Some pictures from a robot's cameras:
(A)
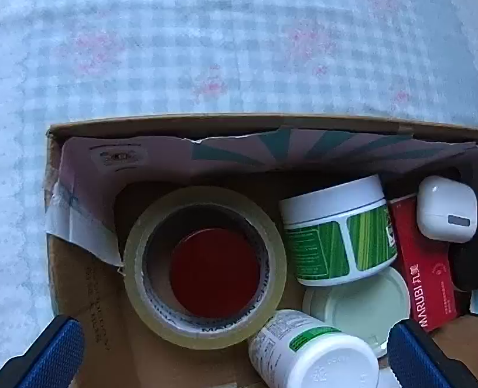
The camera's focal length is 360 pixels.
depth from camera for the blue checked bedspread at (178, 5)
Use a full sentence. Looking through the camera, the blue checked bedspread at (178, 5) is about 260 mm away.
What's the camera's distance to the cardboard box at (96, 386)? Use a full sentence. The cardboard box at (96, 386) is at a depth of 147 mm.
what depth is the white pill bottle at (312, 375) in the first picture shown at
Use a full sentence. Along the camera's viewing axis, the white pill bottle at (312, 375) in the first picture shown is 143 mm out.
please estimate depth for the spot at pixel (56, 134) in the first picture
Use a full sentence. The estimated depth of the spot at pixel (56, 134) in the first picture from the camera is 139 mm.
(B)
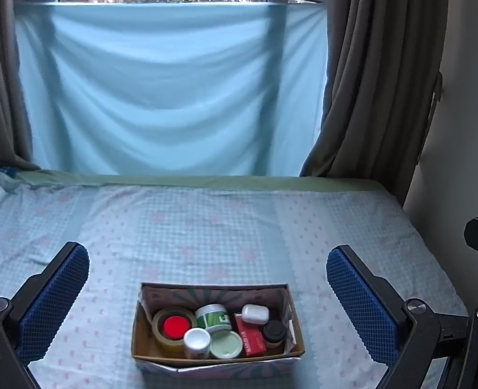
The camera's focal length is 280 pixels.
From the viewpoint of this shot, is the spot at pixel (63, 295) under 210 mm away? Yes
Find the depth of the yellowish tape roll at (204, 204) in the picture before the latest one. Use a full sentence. The yellowish tape roll at (204, 204) in the picture before the latest one has a depth from the camera of 210 mm.
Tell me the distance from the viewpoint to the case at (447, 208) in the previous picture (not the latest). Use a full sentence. From the lens, the case at (447, 208) in the previous picture (not the latest) is about 213 mm away.
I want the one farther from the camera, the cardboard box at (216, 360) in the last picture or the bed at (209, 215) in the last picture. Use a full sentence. Of the cardboard box at (216, 360) in the last picture and the bed at (209, 215) in the last picture, the one farther from the camera is the bed.
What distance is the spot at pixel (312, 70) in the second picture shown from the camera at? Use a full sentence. Seen from the camera, the spot at pixel (312, 70) in the second picture shown lies at a depth of 1046 mm.
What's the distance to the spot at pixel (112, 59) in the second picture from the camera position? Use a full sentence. The spot at pixel (112, 59) in the second picture is at a depth of 927 mm.
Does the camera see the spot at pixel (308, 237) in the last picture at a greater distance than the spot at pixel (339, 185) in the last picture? No
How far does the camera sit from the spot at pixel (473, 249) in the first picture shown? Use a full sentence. From the look of it, the spot at pixel (473, 249) in the first picture shown is 231 mm from the camera.
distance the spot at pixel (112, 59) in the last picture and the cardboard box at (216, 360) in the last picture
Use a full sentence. The real-world distance between the spot at pixel (112, 59) in the last picture and the cardboard box at (216, 360) in the last picture is approximately 1051 mm.
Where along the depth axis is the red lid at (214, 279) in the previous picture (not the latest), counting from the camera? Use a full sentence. The scene depth at the red lid at (214, 279) in the previous picture (not the latest) is 201 mm.
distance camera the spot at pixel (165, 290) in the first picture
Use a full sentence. Relative to the camera, the spot at pixel (165, 290) in the first picture sits at a depth of 206 mm.
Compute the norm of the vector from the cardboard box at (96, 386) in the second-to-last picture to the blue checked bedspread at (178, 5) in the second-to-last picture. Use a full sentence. Measured in 3D, the distance from the cardboard box at (96, 386) in the second-to-last picture to the blue checked bedspread at (178, 5) in the second-to-last picture is 271 mm.
